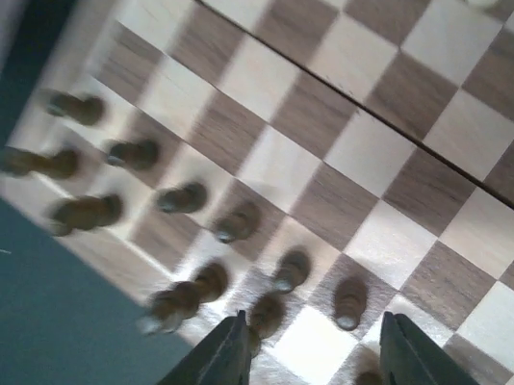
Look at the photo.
How far apart sideways are the gripper tips and the round-headed dark pawn near (x=187, y=199), and in what direction?
left by 55 mm

Approach-axis distance from fingertips to the round-headed dark pawn near (x=187, y=199), please.
77 mm

